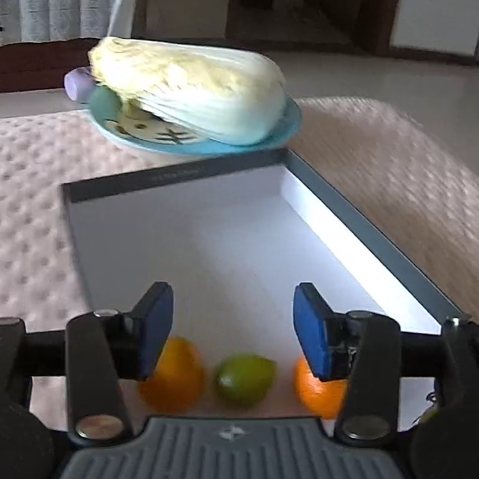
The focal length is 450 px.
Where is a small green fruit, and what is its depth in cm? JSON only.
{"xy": [244, 378], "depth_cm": 19.3}
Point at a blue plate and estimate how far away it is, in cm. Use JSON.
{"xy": [290, 124], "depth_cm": 41.5}
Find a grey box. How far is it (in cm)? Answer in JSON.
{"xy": [362, 226], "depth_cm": 27.8}
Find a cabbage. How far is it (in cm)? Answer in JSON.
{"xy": [193, 94], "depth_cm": 38.3}
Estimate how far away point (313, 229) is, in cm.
32.7
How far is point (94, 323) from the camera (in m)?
0.10
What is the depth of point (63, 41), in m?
1.53
